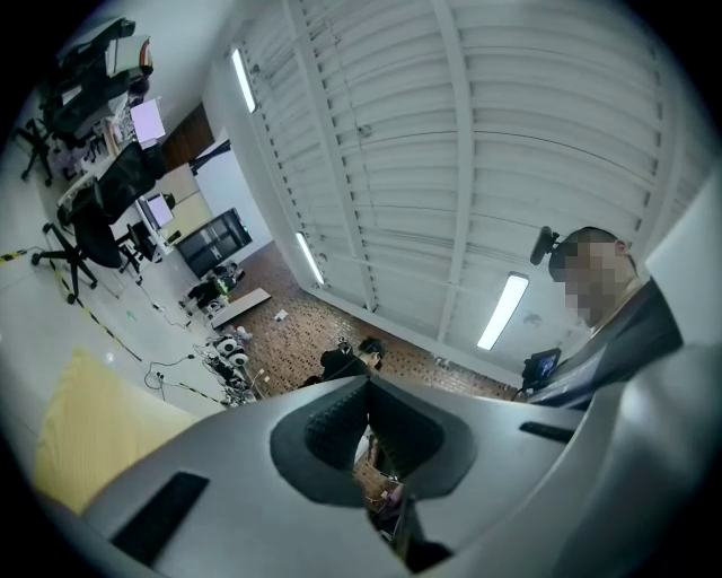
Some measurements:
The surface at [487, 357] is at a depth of 221.9 cm.
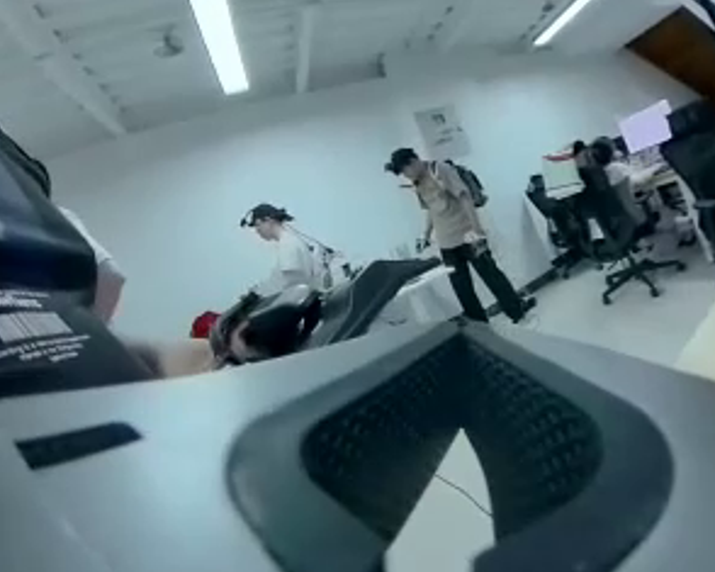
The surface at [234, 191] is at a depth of 316.2 cm.
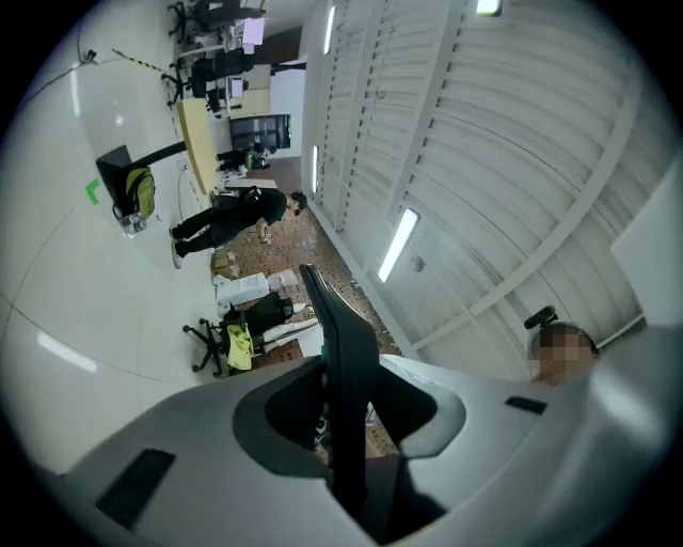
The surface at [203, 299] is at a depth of 163.5 cm.
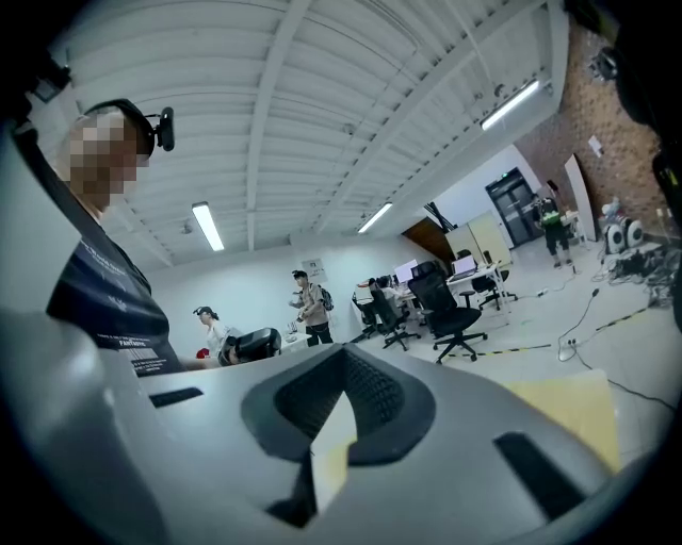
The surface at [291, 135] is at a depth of 138.9 cm.
